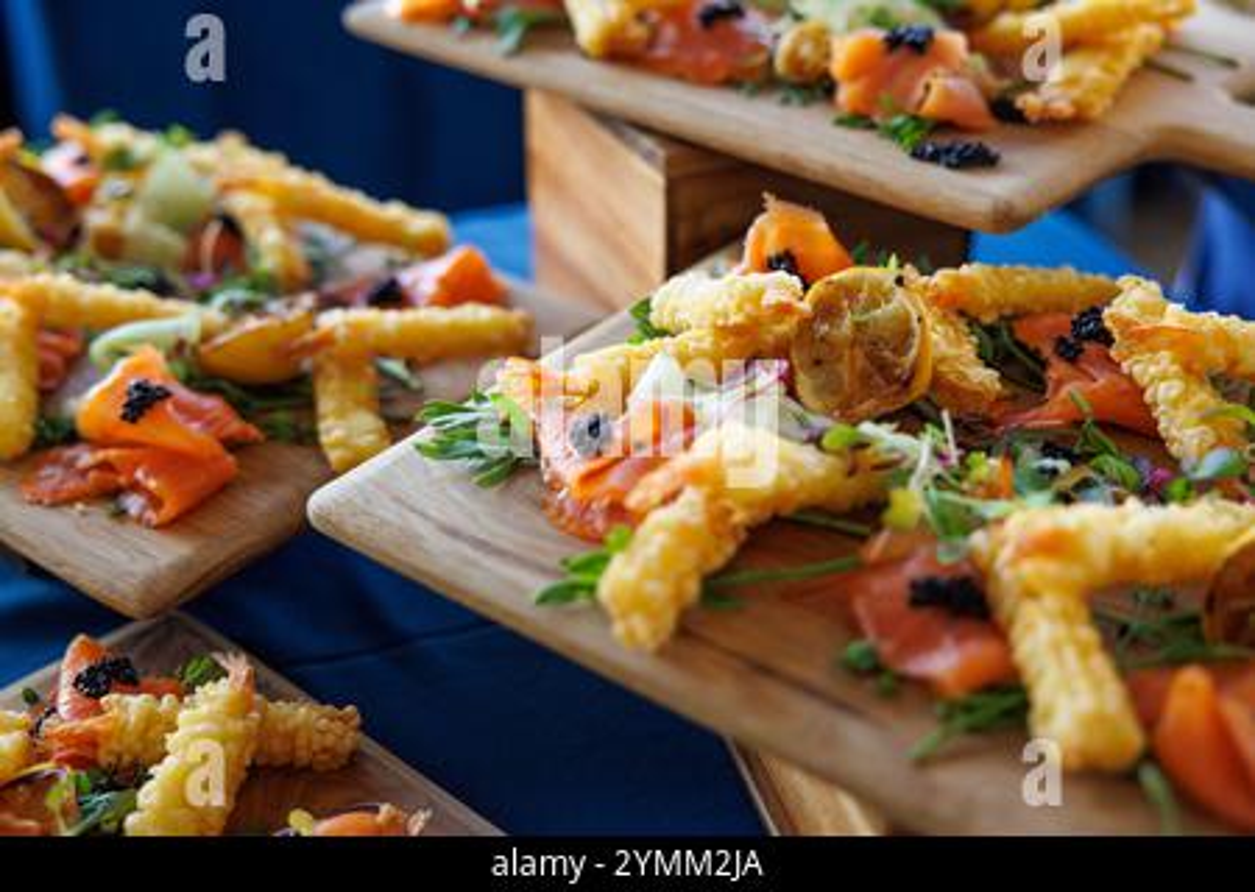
- the green herb garnish at [974, 717] camera distance (millimeters): 722
- the smoked salmon slice at [916, 623] observed depth (millimeters): 741
- the charred lemon wedge at [863, 347] distance to camera (millimeters): 823
- closest to lens, the point at [1175, 349] or the point at [1203, 143]: point at [1175, 349]
- the microgreen sprig at [478, 436] z distance from camera (millimeters): 831
- closer to viewer the point at [656, 174] vs the golden fried food at [718, 519]: golden fried food at [718, 519]
- the charred lemon wedge at [863, 347] ↔ the golden fried food at [718, 519] distance (millimeters): 99
